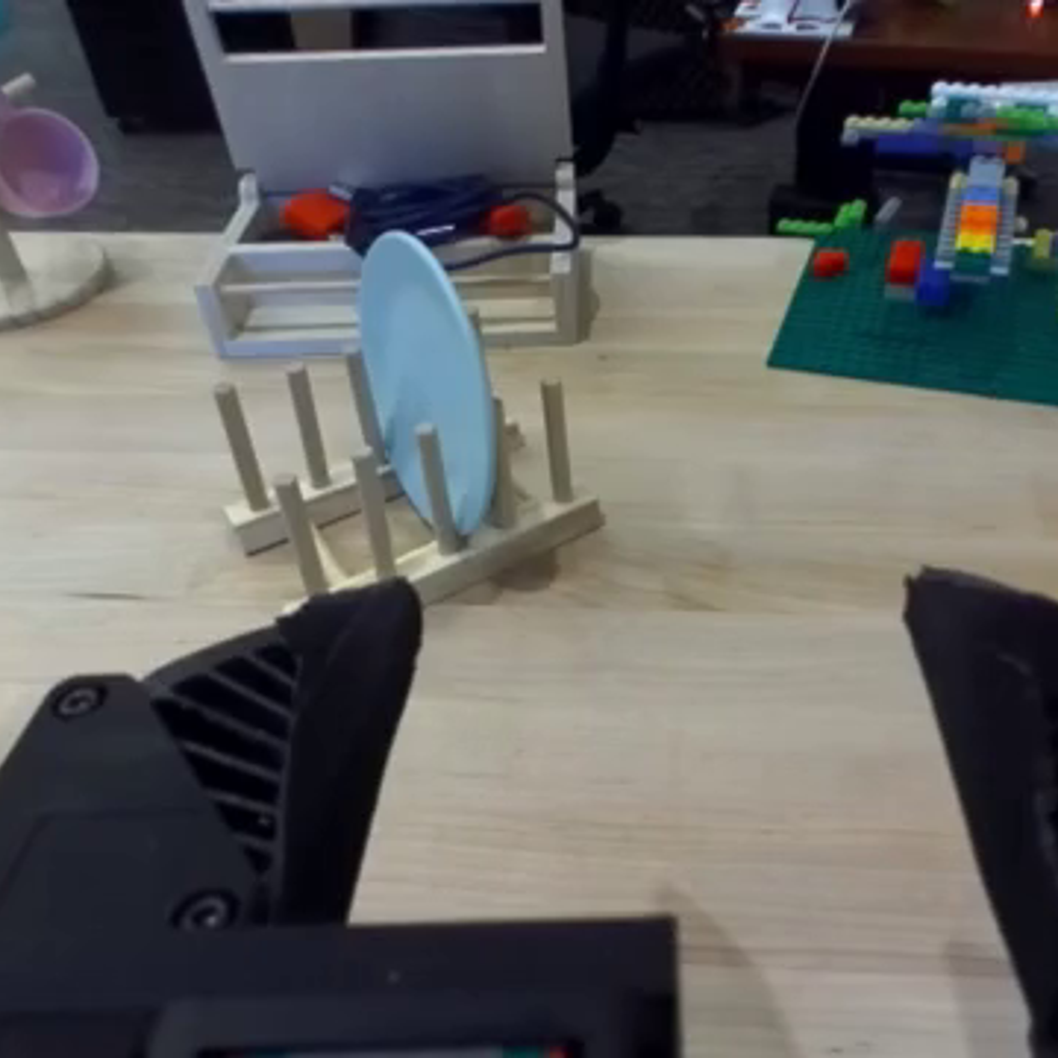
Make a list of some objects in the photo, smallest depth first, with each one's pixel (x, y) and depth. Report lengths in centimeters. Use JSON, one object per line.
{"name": "light blue plate", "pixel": [424, 362], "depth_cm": 39.7}
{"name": "white wooden crate", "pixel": [254, 298], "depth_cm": 54.6}

